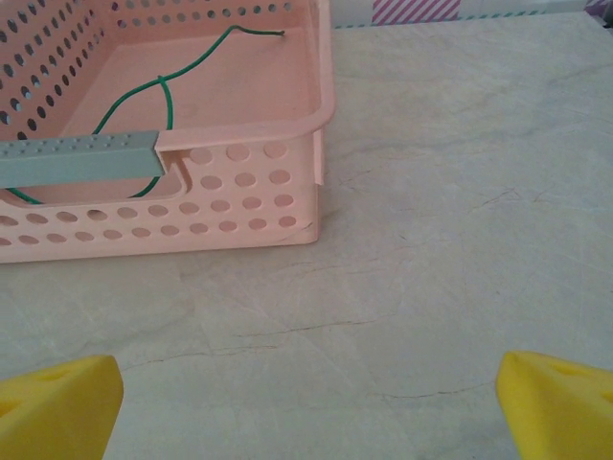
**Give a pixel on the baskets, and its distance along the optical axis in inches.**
(x=249, y=129), 5.2 in

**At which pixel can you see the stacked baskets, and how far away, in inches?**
Not found

